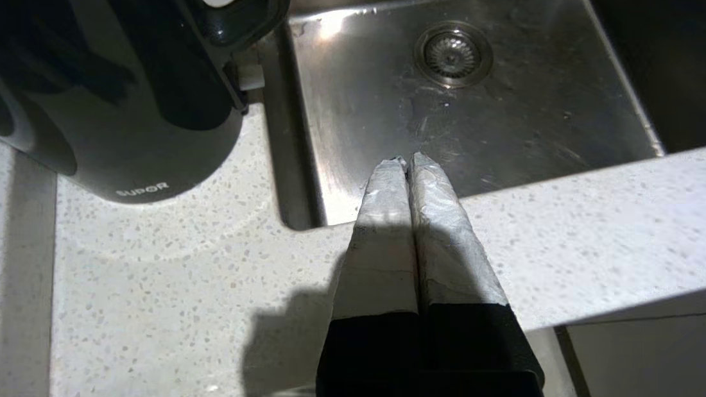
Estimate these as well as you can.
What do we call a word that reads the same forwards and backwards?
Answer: A word that reads the same in both directions is called a palindrome.
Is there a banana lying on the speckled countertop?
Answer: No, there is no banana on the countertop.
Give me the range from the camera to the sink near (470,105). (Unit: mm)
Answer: 583
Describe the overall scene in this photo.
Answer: The photo looks down on a pale speckled countertop with a metal sink set into it. A dark appliance with a handle and the word SUPOR on it stands at the upper left. Two gripper fingers with silvery wrapping reach in from the bottom and cast a shadow on the counter.
